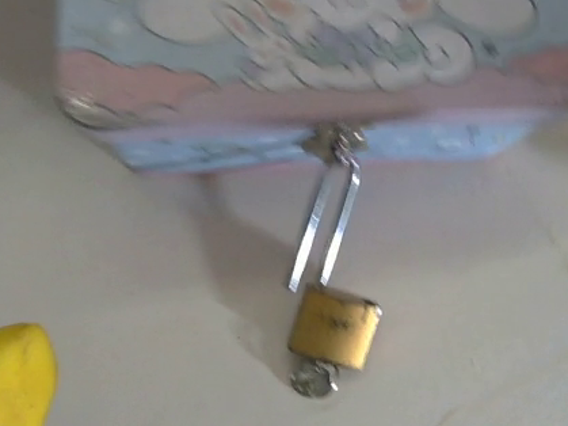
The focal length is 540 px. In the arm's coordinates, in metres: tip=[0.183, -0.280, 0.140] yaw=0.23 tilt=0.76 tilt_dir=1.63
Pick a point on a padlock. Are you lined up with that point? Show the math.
Padlock: at (334, 326)
Going straight down, the gripper lands at: (270, 330)
Offset right in the picture ~ 0.023 m
Offset up in the picture ~ 0.002 m
Picture right, in the arm's axes = (cos(yaw), sin(yaw)) = (cos(0.23), sin(0.23)) = (0.974, 0.228)
Picture up, in the arm's axes = (-sin(yaw), cos(yaw)) = (-0.228, 0.974)
Move = offset right * picture right + offset up * picture up = 0.023 * (0.974, 0.228) + 0.002 * (-0.228, 0.974) = (0.022, 0.007) m
New position = tip + move = (0.183, -0.280) + (0.022, 0.007) = (0.205, -0.273) m
Distance to move = sqrt(0.022**2 + 0.007**2) = 0.023 m
Lined up (within 0.02 m)? 0.023 >= 0.02, so no
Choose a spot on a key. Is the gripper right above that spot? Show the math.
Key: at (313, 379)
Going straight down, the gripper lands at: (270, 330)
Offset right in the picture ~ 0.017 m
Offset up in the picture ~ -0.018 m
Picture right, in the arm's axes = (cos(yaw), sin(yaw)) = (cos(0.23), sin(0.23)) = (0.974, 0.228)
Picture up, in the arm's axes = (-sin(yaw), cos(yaw)) = (-0.228, 0.974)
Move = offset right * picture right + offset up * picture up = 0.017 * (0.974, 0.228) + (-0.018) * (-0.228, 0.974) = (0.021, -0.014) m
New position = tip + move = (0.183, -0.280) + (0.021, -0.014) = (0.204, -0.294) m
Distance to move = sqrt(0.021**2 + (-0.014)**2) = 0.025 m
Lined up (within 0.02 m)? 0.025 >= 0.02, so no
